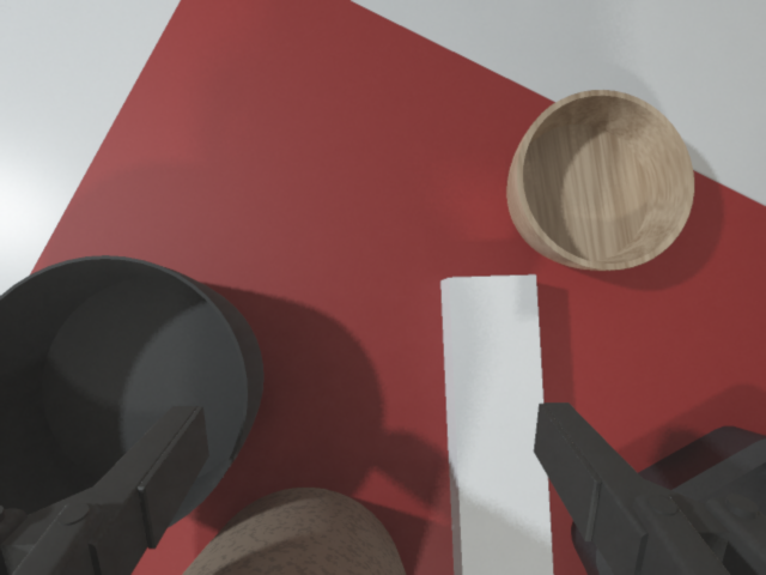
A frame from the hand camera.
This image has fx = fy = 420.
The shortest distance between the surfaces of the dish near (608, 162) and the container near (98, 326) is 110 millimetres.
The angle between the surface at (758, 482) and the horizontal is 0 deg.
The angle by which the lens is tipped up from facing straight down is 5 deg.
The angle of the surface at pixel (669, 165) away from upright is 7 deg.
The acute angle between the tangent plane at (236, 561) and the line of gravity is 4 deg.
